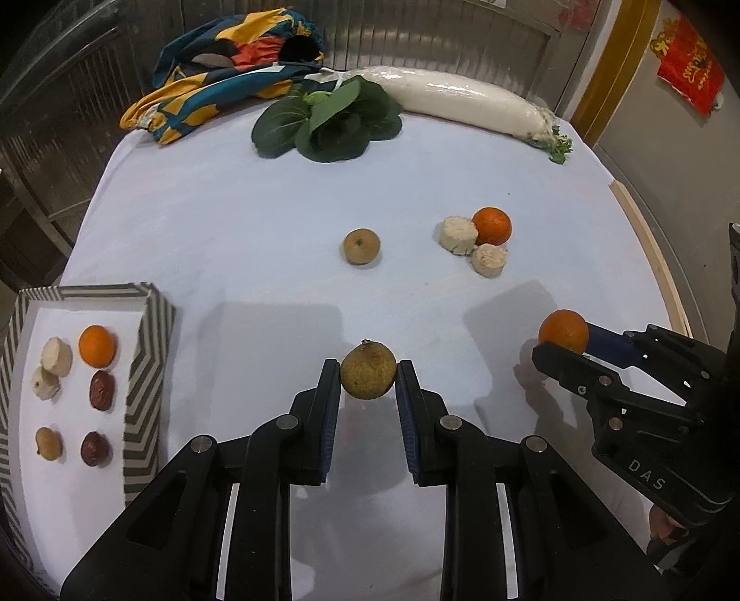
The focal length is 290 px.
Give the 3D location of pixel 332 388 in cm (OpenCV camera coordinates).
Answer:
(-1.2, 3.2, 10.1)

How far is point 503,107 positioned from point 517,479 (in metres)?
0.406

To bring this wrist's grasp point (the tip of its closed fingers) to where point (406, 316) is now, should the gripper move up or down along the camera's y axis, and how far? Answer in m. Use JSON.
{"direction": "up", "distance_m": 0.025}

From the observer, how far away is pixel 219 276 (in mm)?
187

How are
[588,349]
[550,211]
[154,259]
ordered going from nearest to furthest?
[588,349] → [154,259] → [550,211]

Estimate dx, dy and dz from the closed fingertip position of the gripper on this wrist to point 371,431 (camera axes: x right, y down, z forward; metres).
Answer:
(0.003, 0.039, 0.021)

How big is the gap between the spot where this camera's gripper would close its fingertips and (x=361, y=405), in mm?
37

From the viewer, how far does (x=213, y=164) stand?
0.804 ft

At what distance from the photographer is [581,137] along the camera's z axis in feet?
1.541

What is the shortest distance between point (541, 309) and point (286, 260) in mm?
202

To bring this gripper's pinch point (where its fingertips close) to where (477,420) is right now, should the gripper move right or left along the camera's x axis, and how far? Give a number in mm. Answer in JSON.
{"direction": "right", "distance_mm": 70}

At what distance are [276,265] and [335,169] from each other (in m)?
0.116

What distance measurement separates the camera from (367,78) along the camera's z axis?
27.2 centimetres

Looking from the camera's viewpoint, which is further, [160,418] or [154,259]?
[154,259]

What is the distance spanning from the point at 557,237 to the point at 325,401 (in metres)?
0.276

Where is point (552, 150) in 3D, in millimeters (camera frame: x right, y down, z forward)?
(282, -229, 317)

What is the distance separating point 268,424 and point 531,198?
1.052 ft

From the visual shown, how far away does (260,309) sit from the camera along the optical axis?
179 mm

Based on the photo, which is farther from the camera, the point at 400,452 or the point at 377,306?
the point at 377,306

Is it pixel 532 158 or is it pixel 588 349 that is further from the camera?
pixel 532 158

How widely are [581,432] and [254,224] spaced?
30.6 centimetres

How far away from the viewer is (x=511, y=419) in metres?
0.159

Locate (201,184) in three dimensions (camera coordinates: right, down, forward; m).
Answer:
(-0.162, -0.116, 0.230)

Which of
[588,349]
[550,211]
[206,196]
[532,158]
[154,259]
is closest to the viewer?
[588,349]

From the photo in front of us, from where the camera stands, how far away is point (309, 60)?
1.073ft

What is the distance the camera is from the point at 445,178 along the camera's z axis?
0.840 feet

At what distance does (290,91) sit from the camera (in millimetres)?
247
